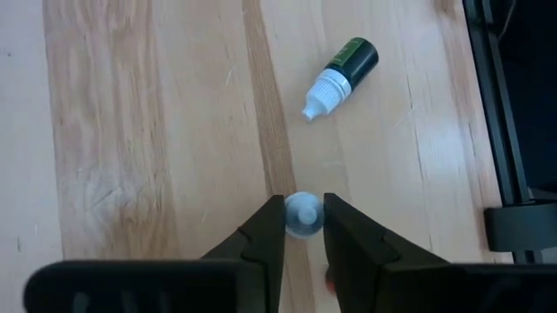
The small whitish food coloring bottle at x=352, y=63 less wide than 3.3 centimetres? Yes
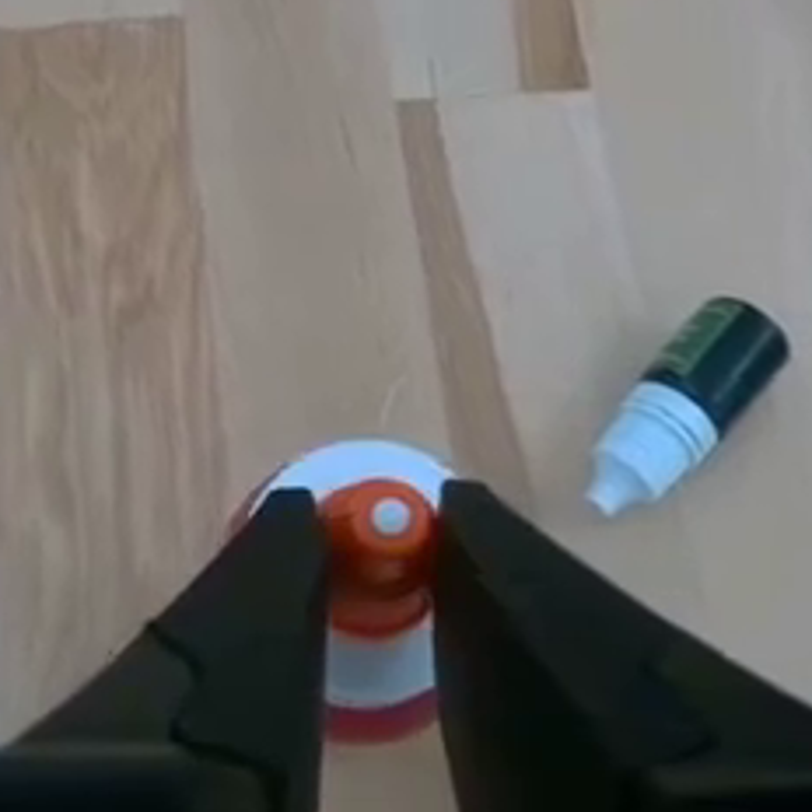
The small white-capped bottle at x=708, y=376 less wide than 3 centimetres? Yes
